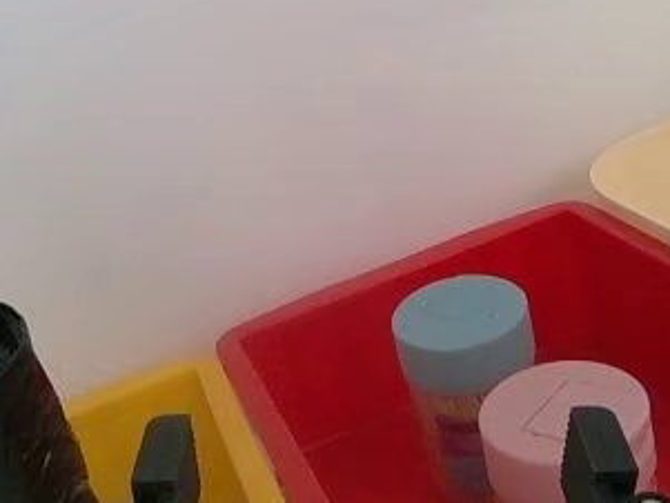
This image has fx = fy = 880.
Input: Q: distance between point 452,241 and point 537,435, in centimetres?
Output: 16 cm
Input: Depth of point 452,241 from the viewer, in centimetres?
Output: 40 cm
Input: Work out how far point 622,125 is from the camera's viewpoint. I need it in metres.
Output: 0.45 m
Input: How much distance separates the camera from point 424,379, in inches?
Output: 12 in
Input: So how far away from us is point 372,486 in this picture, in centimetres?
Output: 36 cm
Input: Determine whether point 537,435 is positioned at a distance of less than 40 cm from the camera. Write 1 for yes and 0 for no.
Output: 1
